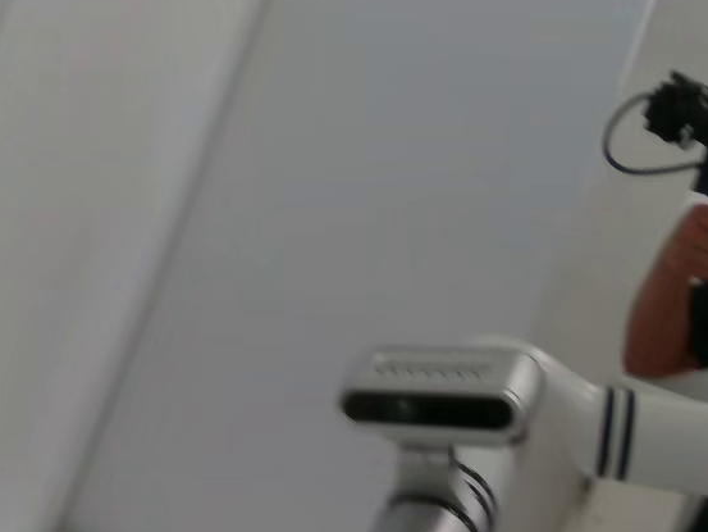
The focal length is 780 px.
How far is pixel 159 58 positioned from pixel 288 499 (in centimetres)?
44.1

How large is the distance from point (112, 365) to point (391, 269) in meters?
0.308

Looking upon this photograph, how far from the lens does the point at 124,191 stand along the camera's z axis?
70.8cm

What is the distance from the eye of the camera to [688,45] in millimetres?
1779

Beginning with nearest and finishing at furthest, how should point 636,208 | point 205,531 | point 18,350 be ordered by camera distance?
point 18,350
point 205,531
point 636,208

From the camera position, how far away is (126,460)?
81.7 cm

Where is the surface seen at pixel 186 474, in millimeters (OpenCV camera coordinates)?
(-172, 215, 805)

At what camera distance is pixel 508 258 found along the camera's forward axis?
0.792m

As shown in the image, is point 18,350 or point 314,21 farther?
point 314,21

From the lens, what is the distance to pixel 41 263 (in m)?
0.610

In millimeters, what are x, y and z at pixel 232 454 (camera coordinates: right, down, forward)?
(-125, 194, 802)

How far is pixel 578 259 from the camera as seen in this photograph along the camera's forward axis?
1799mm

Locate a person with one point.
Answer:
(693, 295)

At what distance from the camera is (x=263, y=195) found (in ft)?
2.742

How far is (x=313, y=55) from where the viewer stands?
0.850m

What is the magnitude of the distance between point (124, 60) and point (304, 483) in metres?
0.436

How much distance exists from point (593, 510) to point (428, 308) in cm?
108.2

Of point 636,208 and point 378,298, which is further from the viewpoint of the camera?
point 636,208
